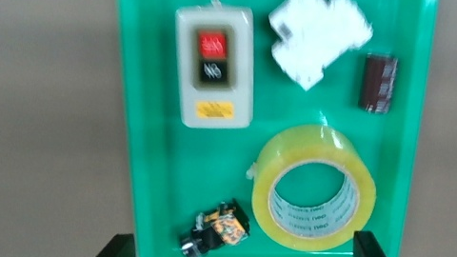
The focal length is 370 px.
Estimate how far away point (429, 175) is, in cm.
38.0
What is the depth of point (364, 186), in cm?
32.9
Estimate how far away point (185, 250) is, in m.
0.365
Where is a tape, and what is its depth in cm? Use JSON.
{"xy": [322, 227], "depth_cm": 35.6}
